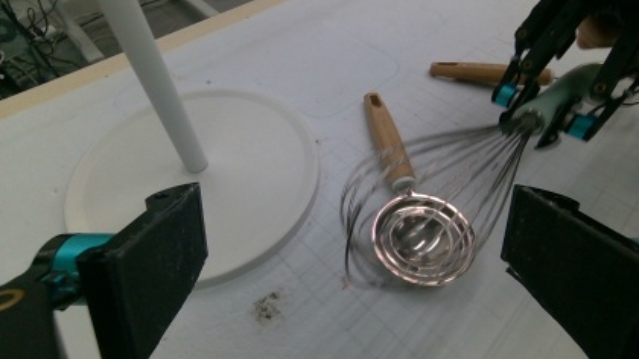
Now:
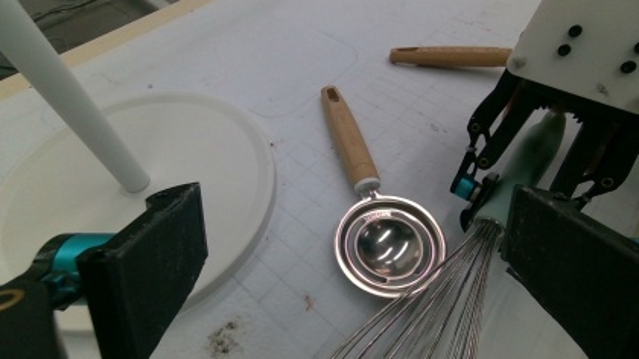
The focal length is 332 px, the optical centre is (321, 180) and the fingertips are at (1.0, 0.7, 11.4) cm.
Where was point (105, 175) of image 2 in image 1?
[170, 155]
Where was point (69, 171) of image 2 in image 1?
[138, 150]
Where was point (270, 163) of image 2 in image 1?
[314, 158]
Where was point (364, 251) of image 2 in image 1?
[398, 242]
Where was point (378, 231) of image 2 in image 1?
[411, 226]
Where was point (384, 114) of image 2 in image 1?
[422, 122]
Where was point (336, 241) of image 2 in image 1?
[373, 231]
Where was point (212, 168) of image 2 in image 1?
[263, 158]
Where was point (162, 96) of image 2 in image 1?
[219, 91]
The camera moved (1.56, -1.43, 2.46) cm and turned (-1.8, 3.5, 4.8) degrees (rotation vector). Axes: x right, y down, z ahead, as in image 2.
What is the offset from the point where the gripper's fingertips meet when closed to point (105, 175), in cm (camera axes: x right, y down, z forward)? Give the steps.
Match in image 1: (170, 155)
Lens distortion: small
Without the rotation = (170, 155) rotated by (1.8, -3.5, -4.8) degrees = (142, 158)
Parallax in x = 142 − 105 = 37 px
Pixels from centre = 142 − 321 = -179 px
Depth = (focal length × move right − pixels from centre × move ahead) / parallax = (332 × 1.56 − (-179) × 2.46) / 37 = (517.92 − (-440.34)) / 37 = 958.26 / 37 = 25.9 cm
Right of the camera = (x − centre x) × depth / focal length = (105 − 321) × 25.9 / 332 = -16.9 cm
Down from the camera = (y − centre y) × depth / focal length = (175 − 180) × 25.9 / 332 = -0.4 cm
Offset = (right, down, depth) − fingertips = (-16.9, -0.4, 25.9) − (1.0, 0.7, 11.4) = (-17.9, -1.1, 14.5) cm
Between the fingers? no
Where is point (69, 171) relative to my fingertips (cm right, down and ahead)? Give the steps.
Match in image 1: (138, 150)
Lens distortion: small
Without the rotation = (138, 150) rotated by (1.8, -3.5, -4.8) degrees = (108, 155)
Parallax in x = 108 − 69 = 39 px
Pixels from centre = 108 − 321 = -213 px
Depth = (focal length × move right − pixels from centre × move ahead) / parallax = (332 × 1.56 − (-213) × 2.46) / 39 = (517.92 − (-523.98)) / 39 = 1041.9 / 39 = 26.7 cm
Right of the camera ≈ -20.6 cm
Down from the camera ≈ -0.7 cm
Offset = (right, down, depth) − fingertips = (-20.6, -0.7, 26.7) − (1.0, 0.7, 11.4) = (-21.6, -1.4, 15.3) cm
Between the fingers? no
